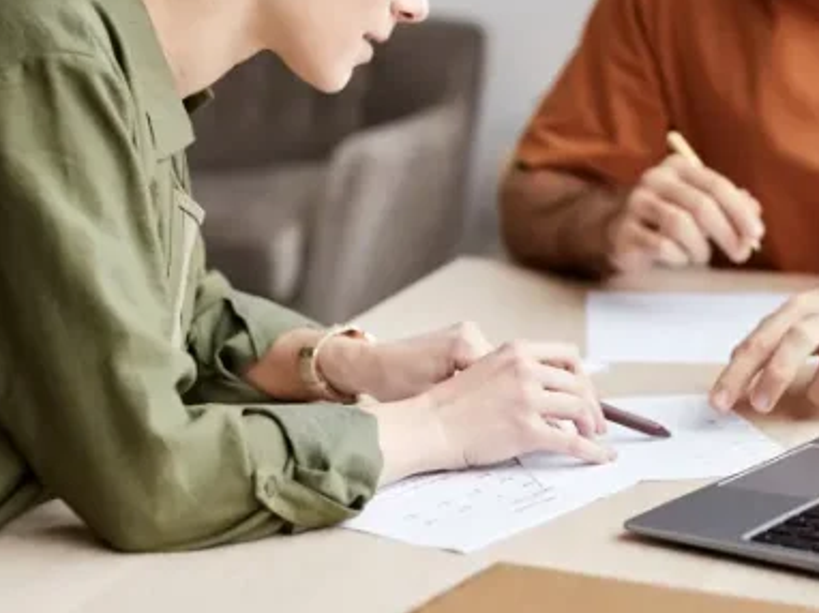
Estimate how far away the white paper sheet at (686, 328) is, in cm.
264.2
